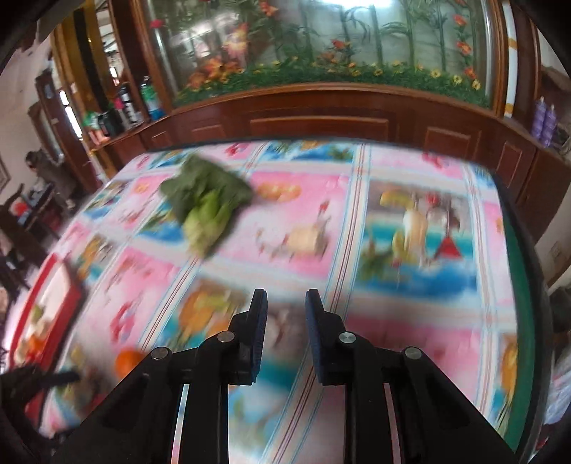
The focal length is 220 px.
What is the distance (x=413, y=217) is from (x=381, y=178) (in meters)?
0.058

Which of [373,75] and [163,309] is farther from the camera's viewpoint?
[373,75]

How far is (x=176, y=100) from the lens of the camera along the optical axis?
40.76 inches

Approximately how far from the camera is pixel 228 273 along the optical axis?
0.196 m

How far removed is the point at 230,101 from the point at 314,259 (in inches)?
41.52

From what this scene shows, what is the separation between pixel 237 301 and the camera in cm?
17.6

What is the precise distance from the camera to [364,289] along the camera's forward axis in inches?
6.42

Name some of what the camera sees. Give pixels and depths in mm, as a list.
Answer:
- wooden cabinet (321,121): 883 mm

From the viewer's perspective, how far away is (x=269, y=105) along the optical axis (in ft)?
2.948

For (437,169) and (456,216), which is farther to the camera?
(437,169)

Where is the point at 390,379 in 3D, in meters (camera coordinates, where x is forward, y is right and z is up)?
(0.065, 0.042, -0.055)

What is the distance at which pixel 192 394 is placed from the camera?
55mm

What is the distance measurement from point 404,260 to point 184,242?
229 mm

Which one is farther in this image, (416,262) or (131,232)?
(131,232)

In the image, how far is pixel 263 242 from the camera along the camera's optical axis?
214 mm

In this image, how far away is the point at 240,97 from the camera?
0.891 meters

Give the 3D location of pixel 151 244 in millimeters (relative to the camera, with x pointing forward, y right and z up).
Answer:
(243, -168, -8)

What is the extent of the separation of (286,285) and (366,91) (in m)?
0.894
